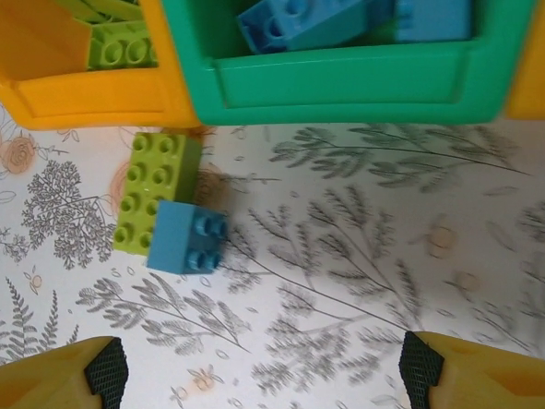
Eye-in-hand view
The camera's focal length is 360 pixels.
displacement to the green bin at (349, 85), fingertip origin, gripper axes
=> right 0.033 m; up 0.059 m; forward 0.071 m
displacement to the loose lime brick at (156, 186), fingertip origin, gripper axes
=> left 0.052 m; up 0.008 m; forward 0.099 m
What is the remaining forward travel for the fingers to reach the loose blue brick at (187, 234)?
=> ~0.071 m
